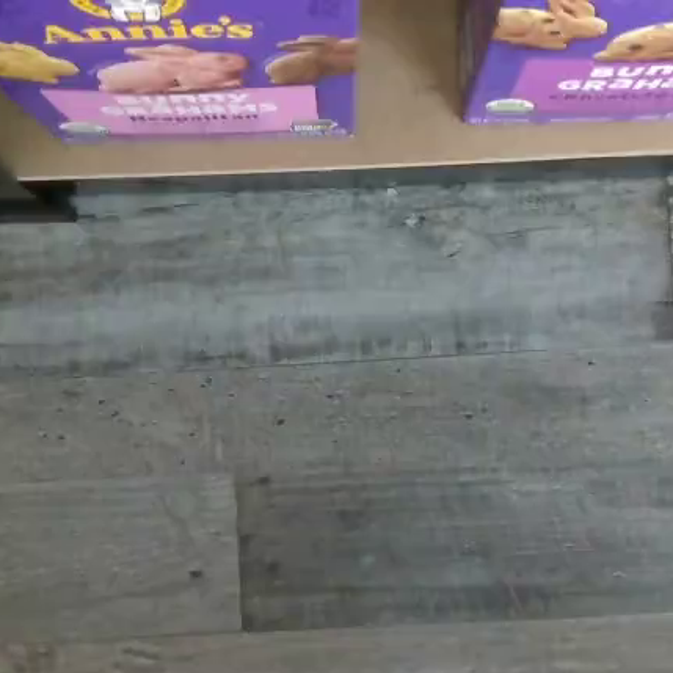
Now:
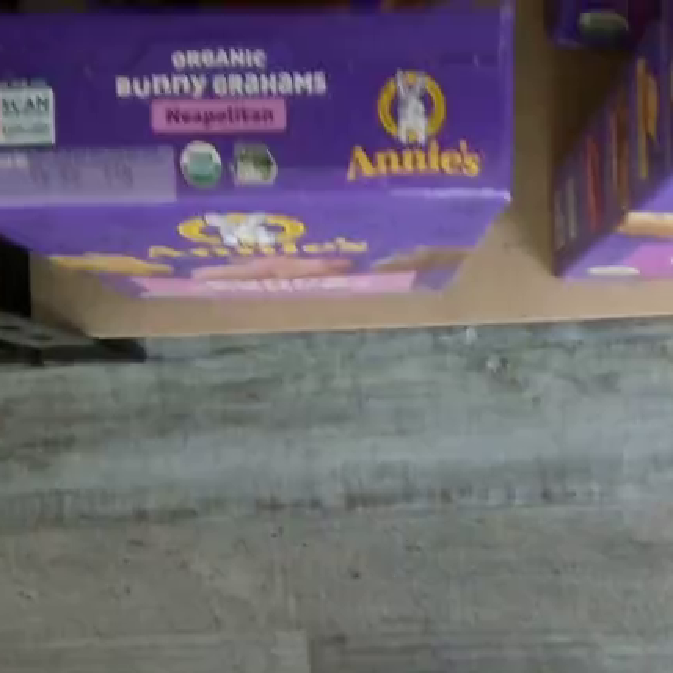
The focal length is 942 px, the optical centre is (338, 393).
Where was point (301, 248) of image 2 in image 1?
[190, 32]
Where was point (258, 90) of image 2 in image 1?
out of view
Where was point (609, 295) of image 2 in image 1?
[511, 138]
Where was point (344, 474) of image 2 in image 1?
[270, 328]
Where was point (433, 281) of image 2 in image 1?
[339, 112]
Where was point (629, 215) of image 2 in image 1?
[501, 12]
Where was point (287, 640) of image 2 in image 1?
[215, 483]
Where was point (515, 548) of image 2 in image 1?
[430, 395]
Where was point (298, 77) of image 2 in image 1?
out of view
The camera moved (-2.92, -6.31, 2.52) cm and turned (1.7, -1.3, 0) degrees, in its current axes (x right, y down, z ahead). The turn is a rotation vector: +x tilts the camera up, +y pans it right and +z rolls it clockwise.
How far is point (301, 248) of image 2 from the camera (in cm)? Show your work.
Same point in image 1: (190, 32)
Lens distortion: small
Corrected for the turn = (190, 32) rotated by (-1.7, 1.3, 0) degrees = (213, 65)
Shift in y = 65 - 248 = -183 px
Pixels from centre = 65 - 393 = -328 px
Depth = (focal length * move down - pixels from centre * move ahead) / shift = (942 * (-6.31) - (-328) * 2.52) / (-183) = (-5944.02 - (-826.56)) / (-183) = -5117.46 / (-183) = 28.0 cm
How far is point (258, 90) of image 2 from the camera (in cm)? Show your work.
Same point in image 1: out of view, so can't triangulate
Depth ~ 22.2 cm
